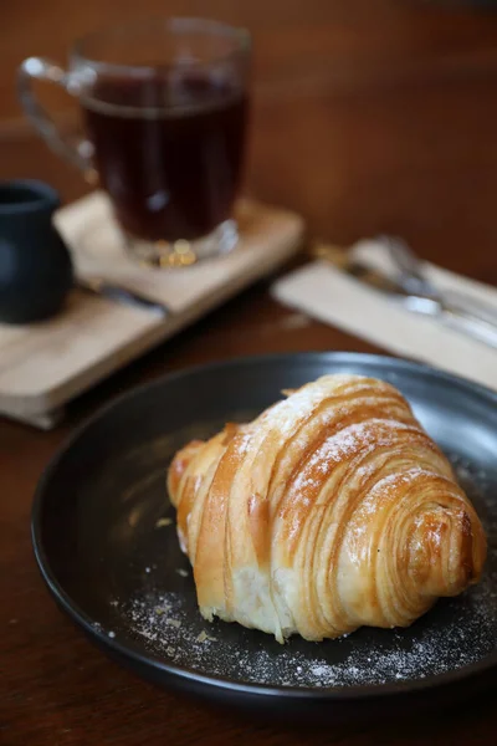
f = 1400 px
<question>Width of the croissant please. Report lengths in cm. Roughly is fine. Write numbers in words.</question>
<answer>Ten centimetres</answer>
